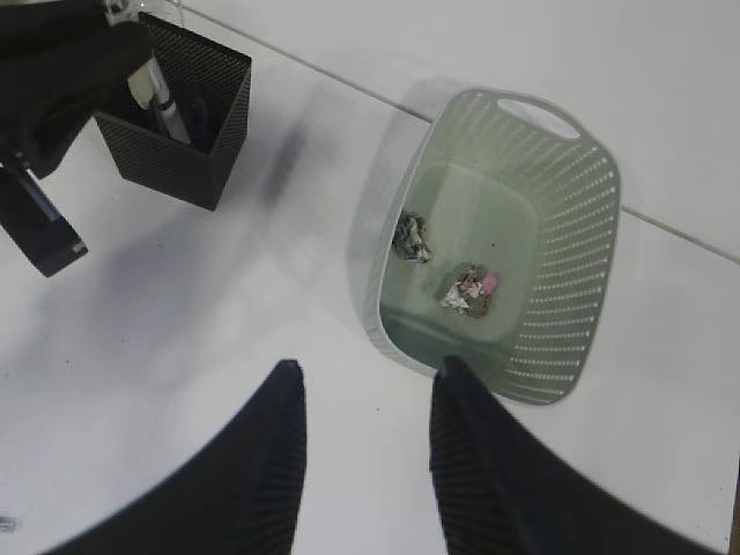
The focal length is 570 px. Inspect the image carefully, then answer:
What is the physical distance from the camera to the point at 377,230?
0.463m

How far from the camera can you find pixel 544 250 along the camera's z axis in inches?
18.87

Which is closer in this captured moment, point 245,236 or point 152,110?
point 152,110

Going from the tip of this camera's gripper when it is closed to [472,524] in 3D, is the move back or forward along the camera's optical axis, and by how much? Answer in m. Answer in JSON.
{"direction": "back", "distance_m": 0.034}

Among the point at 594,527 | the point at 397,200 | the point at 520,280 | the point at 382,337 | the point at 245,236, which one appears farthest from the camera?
the point at 520,280

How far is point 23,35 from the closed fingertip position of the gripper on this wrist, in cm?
20.8

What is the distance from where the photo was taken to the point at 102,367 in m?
0.391

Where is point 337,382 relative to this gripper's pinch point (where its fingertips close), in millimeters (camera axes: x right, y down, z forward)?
(-26, 69, 304)

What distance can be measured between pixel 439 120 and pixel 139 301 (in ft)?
0.820

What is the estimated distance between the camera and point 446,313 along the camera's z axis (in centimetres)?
45.4

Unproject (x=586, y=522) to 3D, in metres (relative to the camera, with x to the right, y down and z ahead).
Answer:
(0.024, 0.030, 0.065)

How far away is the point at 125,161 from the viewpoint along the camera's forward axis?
38.8 cm

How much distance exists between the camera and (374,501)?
41.1 centimetres

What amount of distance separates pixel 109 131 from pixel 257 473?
0.325 meters

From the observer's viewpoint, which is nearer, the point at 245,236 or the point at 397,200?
the point at 397,200

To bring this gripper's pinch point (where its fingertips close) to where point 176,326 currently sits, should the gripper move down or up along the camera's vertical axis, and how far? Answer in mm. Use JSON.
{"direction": "down", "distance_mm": 26}

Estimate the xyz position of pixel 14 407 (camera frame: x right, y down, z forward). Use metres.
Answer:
(-0.234, 0.099, 0.373)

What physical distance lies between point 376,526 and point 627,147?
403 mm

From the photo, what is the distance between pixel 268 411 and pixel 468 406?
0.033m

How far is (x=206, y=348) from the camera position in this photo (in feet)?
1.344

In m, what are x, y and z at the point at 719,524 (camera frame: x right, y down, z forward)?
(0.286, 0.222, 0.470)

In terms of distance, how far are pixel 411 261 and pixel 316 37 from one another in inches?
8.35

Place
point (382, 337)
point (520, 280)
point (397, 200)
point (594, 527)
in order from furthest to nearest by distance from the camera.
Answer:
point (520, 280), point (397, 200), point (382, 337), point (594, 527)

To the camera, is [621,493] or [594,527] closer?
[594,527]

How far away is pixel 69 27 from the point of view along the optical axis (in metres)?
0.242

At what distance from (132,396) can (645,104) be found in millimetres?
522

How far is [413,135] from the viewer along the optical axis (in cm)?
49.1
